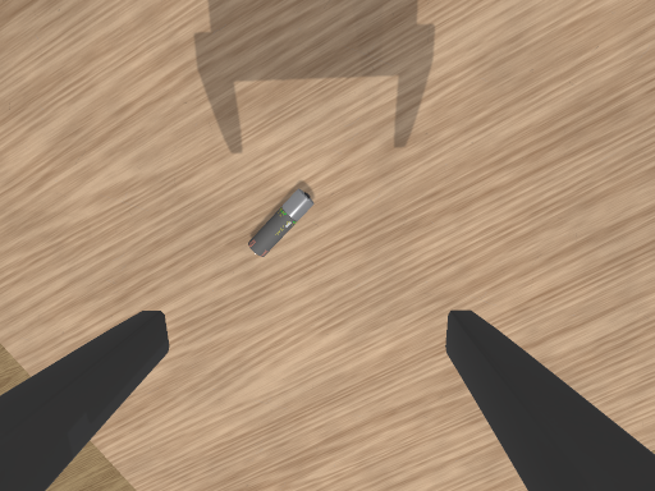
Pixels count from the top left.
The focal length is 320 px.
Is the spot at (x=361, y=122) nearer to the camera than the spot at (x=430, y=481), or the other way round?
spot at (x=361, y=122)
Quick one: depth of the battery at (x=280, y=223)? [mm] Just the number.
204
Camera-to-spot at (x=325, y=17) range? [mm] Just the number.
188
